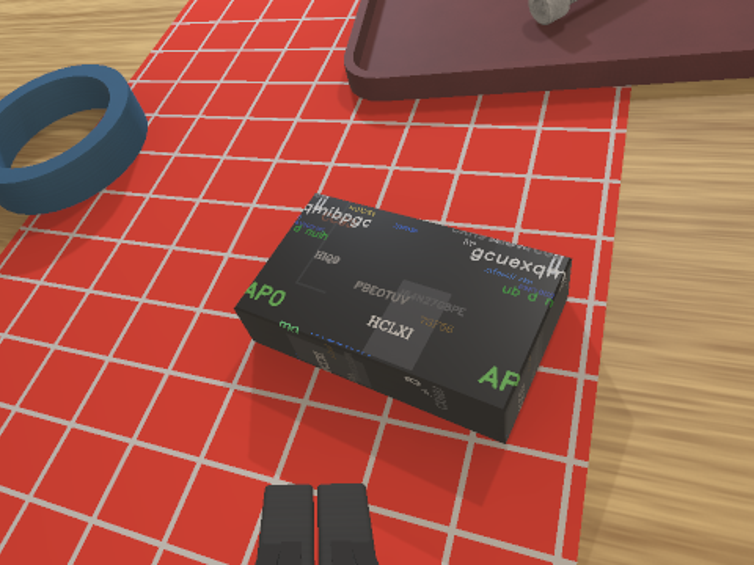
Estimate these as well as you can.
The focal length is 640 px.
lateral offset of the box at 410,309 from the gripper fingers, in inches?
The left/right displacement of the box at 410,309 relative to the tool tip is 1.3 inches right.
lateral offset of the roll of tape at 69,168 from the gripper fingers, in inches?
The left/right displacement of the roll of tape at 69,168 relative to the tool tip is 4.8 inches left.
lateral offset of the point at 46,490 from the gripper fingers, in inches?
The left/right displacement of the point at 46,490 relative to the tool tip is 3.9 inches left.
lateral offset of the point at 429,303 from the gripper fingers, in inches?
The left/right displacement of the point at 429,303 relative to the tool tip is 1.6 inches right.
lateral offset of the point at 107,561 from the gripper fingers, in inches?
The left/right displacement of the point at 107,561 relative to the tool tip is 2.8 inches left.
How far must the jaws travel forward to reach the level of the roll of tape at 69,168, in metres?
Looking down the gripper's axis, the fingertips are behind the roll of tape at 69,168 by 0.222 metres.
